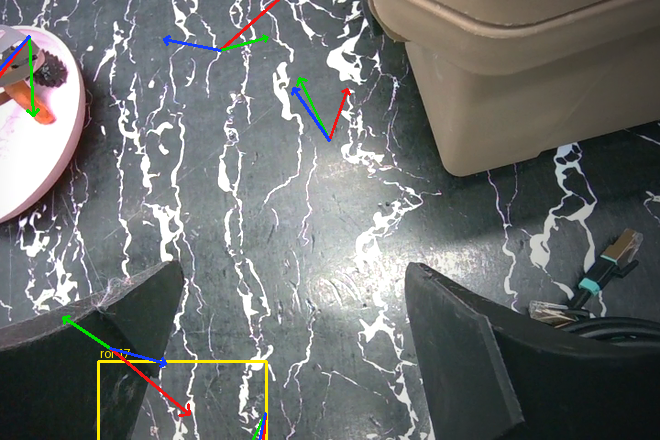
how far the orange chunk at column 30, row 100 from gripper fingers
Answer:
About 33.0 cm.
